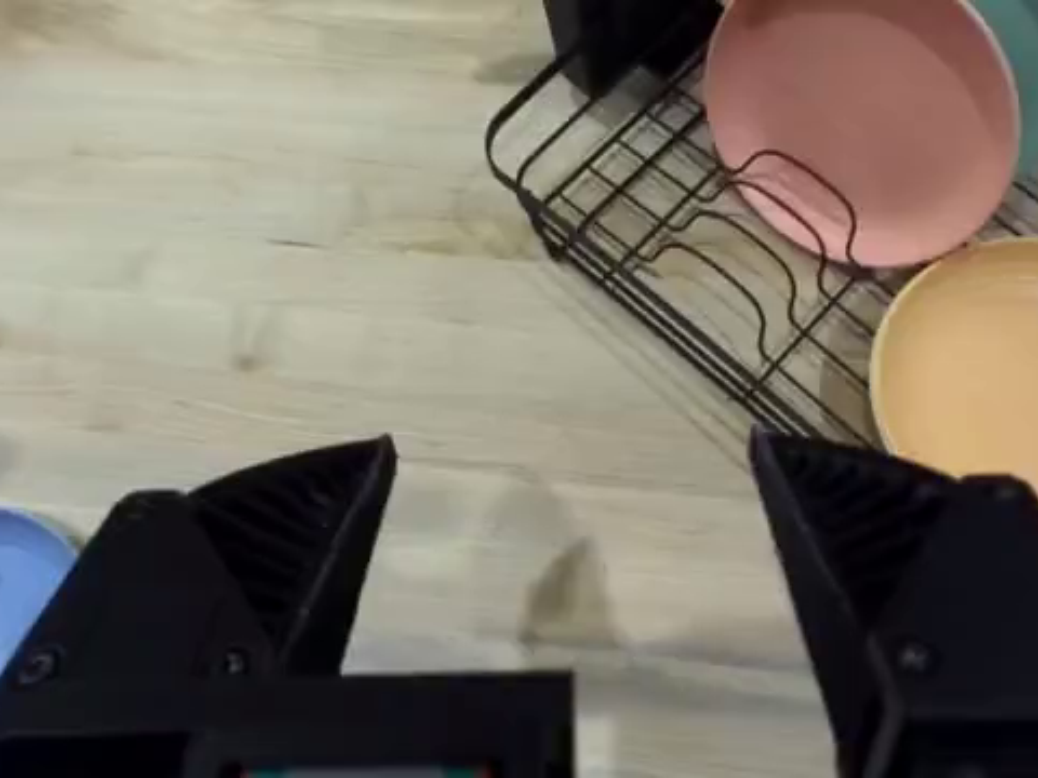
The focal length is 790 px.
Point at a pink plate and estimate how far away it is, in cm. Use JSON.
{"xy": [861, 85], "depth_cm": 41.4}
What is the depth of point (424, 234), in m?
0.51
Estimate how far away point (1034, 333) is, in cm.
43.6
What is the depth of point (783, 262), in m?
0.46
